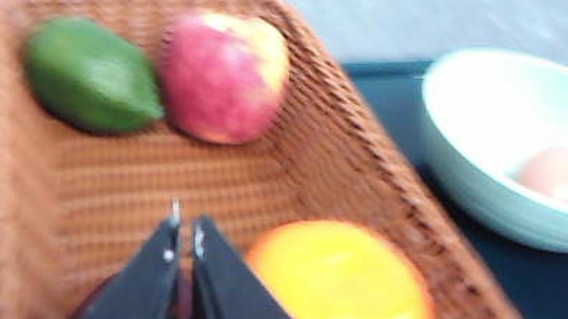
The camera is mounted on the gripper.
**Question:** Coming at the green fruit @ <90, 76> from the same side as the egg @ <561, 174>: is that the right or left in the camera image? Answer in JSON.
**Answer:** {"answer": "right"}

**Question:** If the robot turned its wrist camera as little as possible so that the egg @ <561, 174> ended up dead centre, would it turn left or right? Answer in JSON.
**Answer:** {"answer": "right"}

**Question:** Does the wicker basket @ <70, 200> come before or after the image centre in a right-to-left scan? Answer in JSON.
**Answer:** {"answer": "after"}

